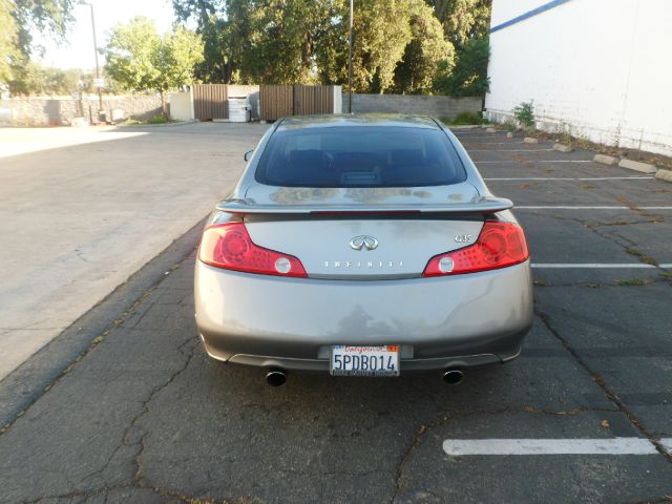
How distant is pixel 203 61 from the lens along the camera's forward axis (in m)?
43.7

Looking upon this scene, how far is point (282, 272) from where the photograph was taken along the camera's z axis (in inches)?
110

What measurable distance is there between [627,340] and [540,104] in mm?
21580

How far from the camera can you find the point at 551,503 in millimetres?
2432

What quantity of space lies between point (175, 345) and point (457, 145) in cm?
240

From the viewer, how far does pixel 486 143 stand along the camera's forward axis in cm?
2066

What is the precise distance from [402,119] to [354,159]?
87 cm

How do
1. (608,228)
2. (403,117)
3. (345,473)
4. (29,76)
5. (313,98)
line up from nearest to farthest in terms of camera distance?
(345,473) < (403,117) < (608,228) < (313,98) < (29,76)

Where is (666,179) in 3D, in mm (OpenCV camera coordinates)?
(6421, -1419, 11133)

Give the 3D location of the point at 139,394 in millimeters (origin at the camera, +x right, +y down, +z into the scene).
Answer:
(-1157, 836, 3363)

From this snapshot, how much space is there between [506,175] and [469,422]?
10144 millimetres

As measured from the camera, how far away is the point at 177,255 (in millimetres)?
6320

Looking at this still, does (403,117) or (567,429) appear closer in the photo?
(567,429)

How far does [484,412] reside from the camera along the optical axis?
3176 mm

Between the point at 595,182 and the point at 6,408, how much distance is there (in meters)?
10.8

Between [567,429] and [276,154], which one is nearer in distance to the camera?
[567,429]

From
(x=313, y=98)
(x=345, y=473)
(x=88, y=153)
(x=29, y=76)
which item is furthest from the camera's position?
(x=29, y=76)

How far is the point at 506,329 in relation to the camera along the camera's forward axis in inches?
114

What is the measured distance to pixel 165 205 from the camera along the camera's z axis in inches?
358

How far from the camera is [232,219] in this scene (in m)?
3.00

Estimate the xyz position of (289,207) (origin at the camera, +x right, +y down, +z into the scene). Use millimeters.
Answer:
(-237, -226, 2900)

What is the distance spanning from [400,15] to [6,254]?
34.7 m

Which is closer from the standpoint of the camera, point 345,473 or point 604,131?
point 345,473
